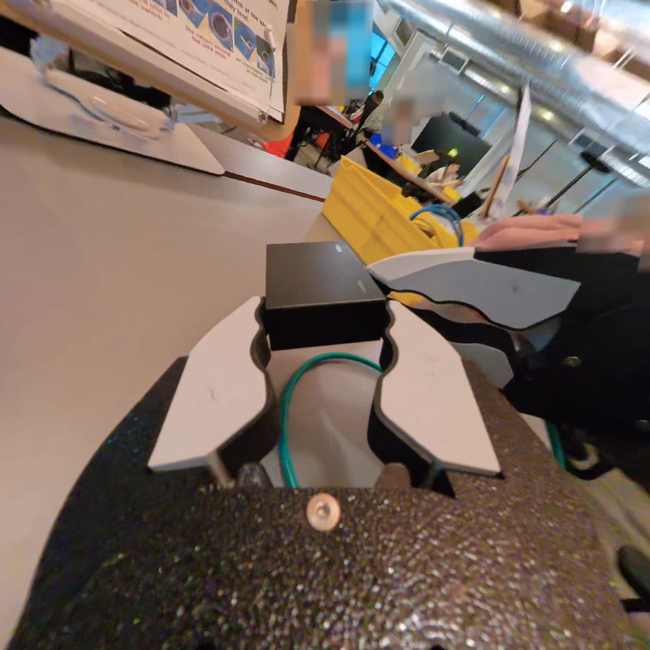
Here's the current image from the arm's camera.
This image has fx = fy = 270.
Find the depth of the spot at 497,615.
Answer:
0.038 metres
How far back from the lens is the spot at 482,352?
Answer:
0.142 metres
Find the distance between the spot at 517,324 and the spot at 482,352.
Answer:
0.023 metres
Which has the lower depth value, the spot at 358,225 or the spot at 517,324?
Answer:
The spot at 517,324
